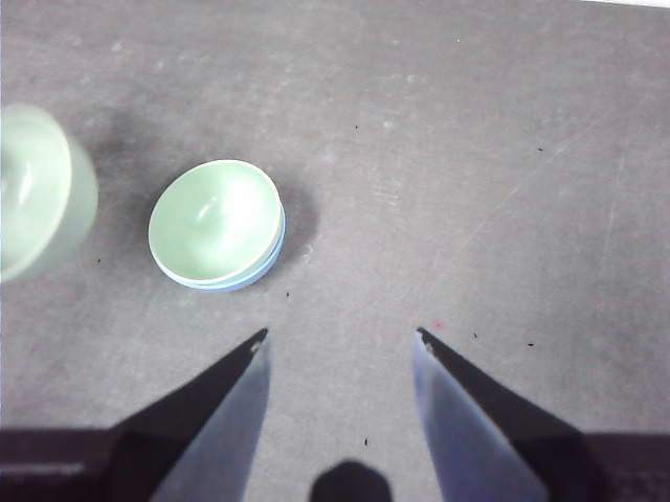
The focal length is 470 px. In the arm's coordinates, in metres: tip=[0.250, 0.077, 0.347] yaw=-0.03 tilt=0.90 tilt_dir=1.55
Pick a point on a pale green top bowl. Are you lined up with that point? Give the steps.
Pale green top bowl: at (215, 219)
Where the gripper would land if it went straight down: (343, 467)
Error right in the picture ≈ -0.146 m
Error up in the picture ≈ 0.254 m
Picture right, in the arm's axes = (cos(yaw), sin(yaw)) = (cos(-0.03), sin(-0.03)) = (1.000, -0.030)
Picture up, in the arm's axes = (-sin(yaw), cos(yaw)) = (0.030, 1.000)
Move = error right * picture right + error up * picture up = -0.146 * (1.000, -0.030) + 0.254 * (0.030, 1.000) = (-0.138, 0.258) m
New position = tip + move = (0.250, 0.077) + (-0.138, 0.258) = (0.112, 0.335) m
Length of the move = sqrt((-0.138)^2 + 0.258^2) = 0.293 m
Lined up (within 0.02 m)? 0.293 >= 0.02, so no
